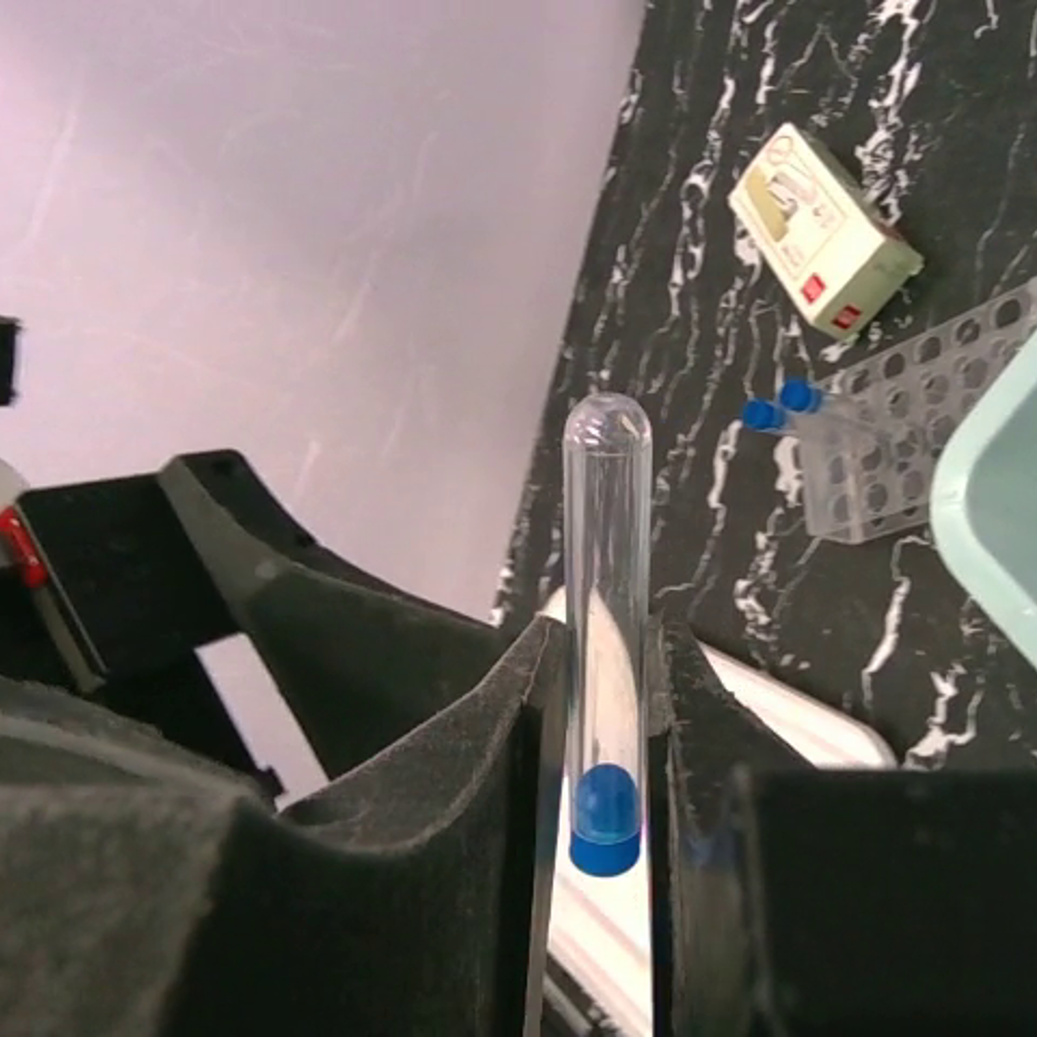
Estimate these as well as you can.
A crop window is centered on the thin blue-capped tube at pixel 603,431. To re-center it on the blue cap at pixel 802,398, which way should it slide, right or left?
Right
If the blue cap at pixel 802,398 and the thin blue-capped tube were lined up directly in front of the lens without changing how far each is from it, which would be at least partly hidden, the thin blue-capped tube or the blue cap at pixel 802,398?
The blue cap
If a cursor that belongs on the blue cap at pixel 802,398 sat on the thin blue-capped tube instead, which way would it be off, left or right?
Left
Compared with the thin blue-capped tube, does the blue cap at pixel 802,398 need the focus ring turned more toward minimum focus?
No
